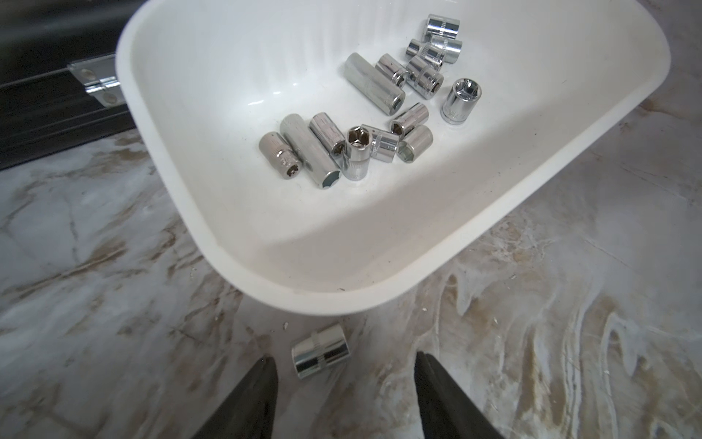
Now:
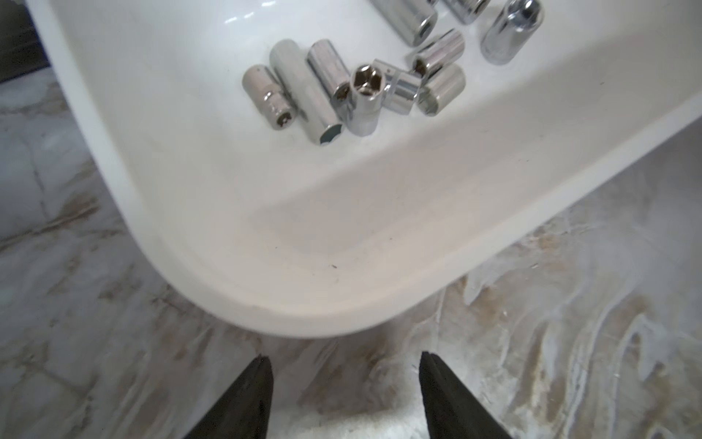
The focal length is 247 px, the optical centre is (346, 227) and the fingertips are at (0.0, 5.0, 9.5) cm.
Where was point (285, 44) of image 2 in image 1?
[292, 117]
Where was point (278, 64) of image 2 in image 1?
[286, 131]
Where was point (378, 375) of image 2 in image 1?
[388, 390]
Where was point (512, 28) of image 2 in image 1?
[461, 99]
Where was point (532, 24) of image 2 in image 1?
[475, 96]
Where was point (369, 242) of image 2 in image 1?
[370, 265]
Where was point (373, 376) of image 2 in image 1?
[383, 392]
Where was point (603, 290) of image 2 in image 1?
[575, 293]
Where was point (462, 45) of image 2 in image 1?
[426, 113]
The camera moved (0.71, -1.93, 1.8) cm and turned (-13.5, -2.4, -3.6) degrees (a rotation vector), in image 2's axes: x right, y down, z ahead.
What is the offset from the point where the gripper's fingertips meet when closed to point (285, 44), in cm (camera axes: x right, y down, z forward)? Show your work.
Same point in image 1: (292, 117)
Lens distortion: small
Corrected for the turn = (292, 117) rotated by (13.5, 2.4, 3.6) degrees = (305, 35)
Shift in x = 305 − 285 = 20 px
Pixels from centre = 305 − 346 = -41 px
Depth = (focal length × move right − pixels from centre × move ahead) / shift = (247 × 0.71 − (-41) × 1.8) / 20 = (175.37 − (-73.8)) / 20 = 249.17 / 20 = 12.5 cm
Right of the camera ≈ -3.1 cm
Down from the camera ≈ -8.8 cm
From the fingertips = (right, down, depth) − fingertips = (-3.1, -8.8, 12.5) − (0.0, 5.0, 9.5) = (-3.1, -13.8, 3.0) cm
Would closing now pinch that exact spot? no
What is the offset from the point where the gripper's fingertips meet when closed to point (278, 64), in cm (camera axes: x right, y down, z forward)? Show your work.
Same point in image 1: (286, 131)
Lens distortion: small
Corrected for the turn = (286, 131) rotated by (13.5, 2.4, 3.6) degrees = (298, 53)
Shift in x = 298 − 278 = 20 px
Pixels from centre = 298 − 346 = -48 px
Depth = (focal length × move right − pixels from centre × move ahead) / shift = (247 × 0.71 − (-48) × 1.8) / 20 = (175.37 − (-86.4)) / 20 = 261.77 / 20 = 13.1 cm
Right of the camera ≈ -3.7 cm
Down from the camera ≈ -8.1 cm
From the fingertips = (right, down, depth) − fingertips = (-3.7, -8.1, 13.1) − (0.0, 5.0, 9.5) = (-3.7, -13.1, 3.6) cm
Would closing now pinch that exact spot? no
